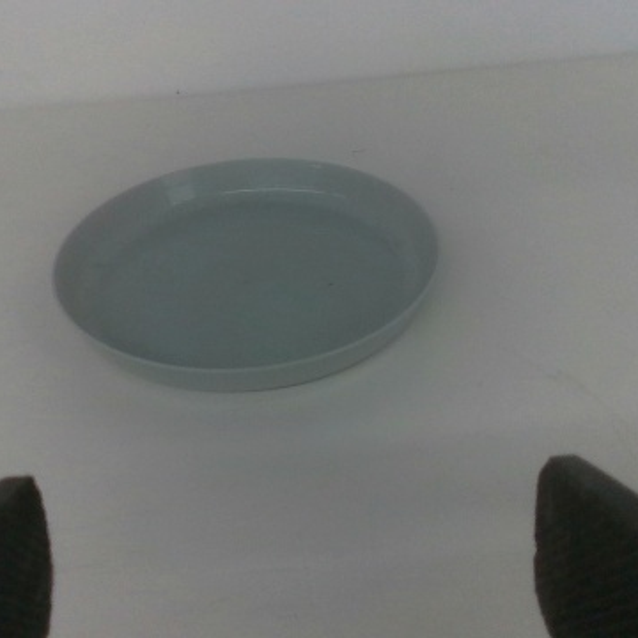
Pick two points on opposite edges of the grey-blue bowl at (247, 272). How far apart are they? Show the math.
Actual size ≈ 18.1 cm
Opposite edges: (55, 275), (431, 275)
Size in the image = 431 − 55 = 376 px
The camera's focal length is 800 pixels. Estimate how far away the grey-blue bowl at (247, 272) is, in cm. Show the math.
Distance from the camera = focal length × actual size ÷ size in the image = 800 × 18.1 ÷ 376 = 38.5 cm
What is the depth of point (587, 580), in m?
0.10
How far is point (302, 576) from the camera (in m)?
0.26
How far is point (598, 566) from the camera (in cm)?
9.9
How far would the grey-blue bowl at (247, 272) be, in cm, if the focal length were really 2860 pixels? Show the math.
Distance from the camera = focal length × actual size ÷ size in the image = 2860 × 18.1 ÷ 376 = 137.7 cm
